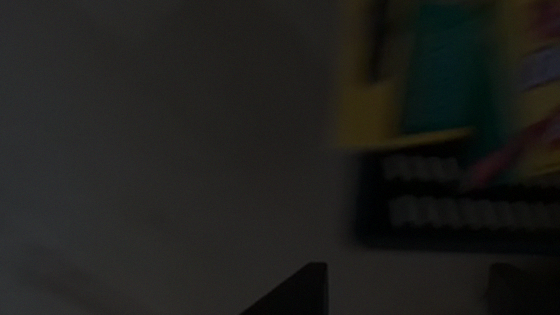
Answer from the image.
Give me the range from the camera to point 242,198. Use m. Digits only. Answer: 0.219
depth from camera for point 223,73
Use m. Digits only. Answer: 0.195
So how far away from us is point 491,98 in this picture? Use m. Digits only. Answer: 0.146
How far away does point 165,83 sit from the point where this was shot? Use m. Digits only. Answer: 0.198
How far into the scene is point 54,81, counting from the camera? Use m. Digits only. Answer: 0.200
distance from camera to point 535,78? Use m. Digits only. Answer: 0.146
